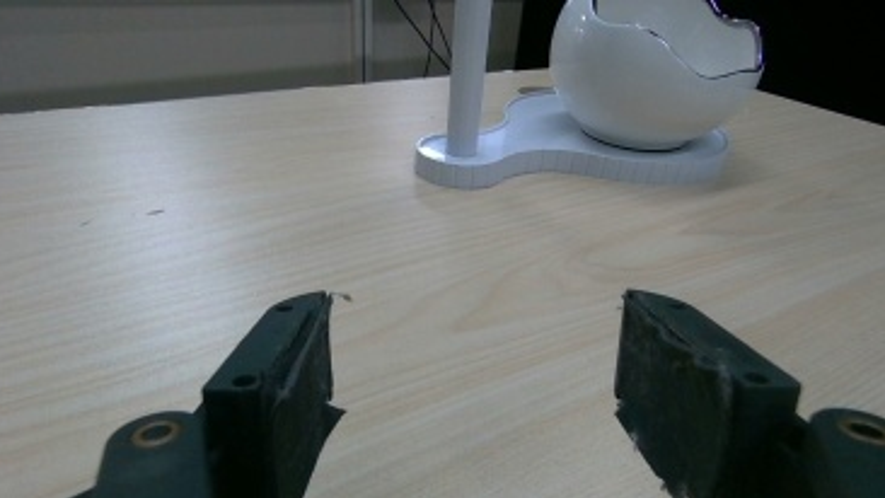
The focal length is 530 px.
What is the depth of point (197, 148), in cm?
35.0
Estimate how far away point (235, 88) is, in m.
1.52
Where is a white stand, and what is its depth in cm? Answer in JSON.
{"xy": [465, 160], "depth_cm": 32.2}
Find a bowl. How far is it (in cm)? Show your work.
Pixel: (654, 59)
Edge pixels: (552, 74), (760, 74)
Span in the image = 760 − 552 = 208 px
Physical span ≈ 12.5 cm
Depth = focal length × physical span ÷ span in the image = 530 × 12.5 ÷ 208 = 31.9 cm
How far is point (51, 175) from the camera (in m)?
0.30
